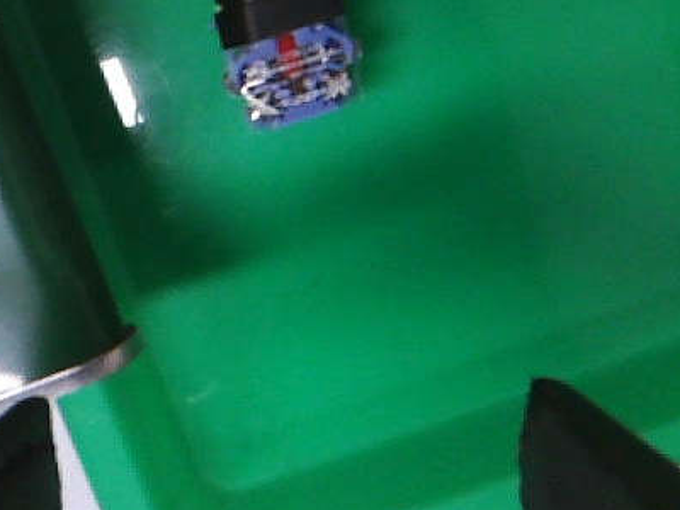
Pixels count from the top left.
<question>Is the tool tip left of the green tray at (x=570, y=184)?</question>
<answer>Yes</answer>
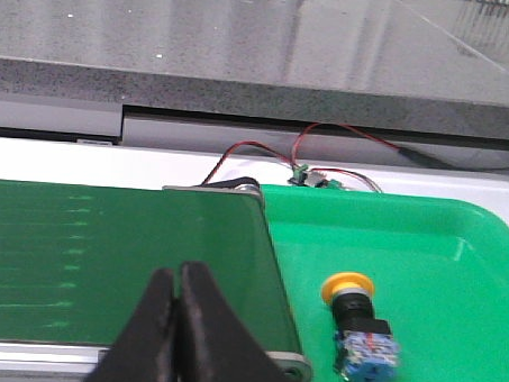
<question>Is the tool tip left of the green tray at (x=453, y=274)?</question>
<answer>Yes</answer>
